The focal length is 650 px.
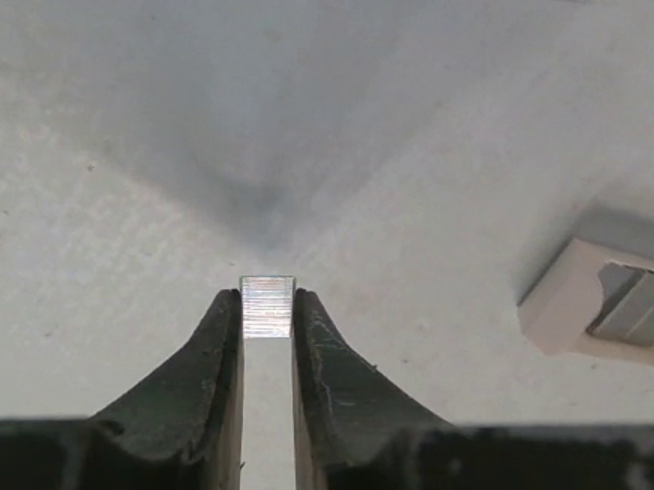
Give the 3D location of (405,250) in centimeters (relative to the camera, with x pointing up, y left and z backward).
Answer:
(-0.2, -2.1, -17.7)

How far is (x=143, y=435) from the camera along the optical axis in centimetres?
7.0

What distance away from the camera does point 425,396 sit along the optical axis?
0.722 feet

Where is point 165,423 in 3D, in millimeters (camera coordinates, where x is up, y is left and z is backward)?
(-21, 19, -74)

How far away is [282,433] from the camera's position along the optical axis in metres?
0.215

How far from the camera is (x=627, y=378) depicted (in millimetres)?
240

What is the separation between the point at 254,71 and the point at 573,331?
0.381ft

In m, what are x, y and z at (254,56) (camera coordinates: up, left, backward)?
(0.040, 0.015, -0.133)

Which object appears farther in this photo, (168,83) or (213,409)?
(168,83)

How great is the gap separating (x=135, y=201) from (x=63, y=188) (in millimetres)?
16

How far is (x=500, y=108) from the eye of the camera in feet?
0.512

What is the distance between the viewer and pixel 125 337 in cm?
17.3

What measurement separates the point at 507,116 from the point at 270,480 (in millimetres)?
151

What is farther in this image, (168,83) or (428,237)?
(428,237)

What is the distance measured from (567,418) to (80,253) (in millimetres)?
188

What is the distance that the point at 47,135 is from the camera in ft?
0.434

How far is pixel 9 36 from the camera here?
11.8 cm

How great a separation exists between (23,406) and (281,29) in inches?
5.12

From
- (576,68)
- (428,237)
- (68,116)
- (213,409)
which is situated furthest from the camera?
(428,237)

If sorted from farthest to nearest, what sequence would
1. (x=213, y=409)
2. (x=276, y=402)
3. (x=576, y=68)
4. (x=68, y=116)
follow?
(x=276, y=402), (x=576, y=68), (x=68, y=116), (x=213, y=409)

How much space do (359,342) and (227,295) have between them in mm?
68

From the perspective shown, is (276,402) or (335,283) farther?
(276,402)

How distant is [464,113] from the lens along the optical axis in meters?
0.154
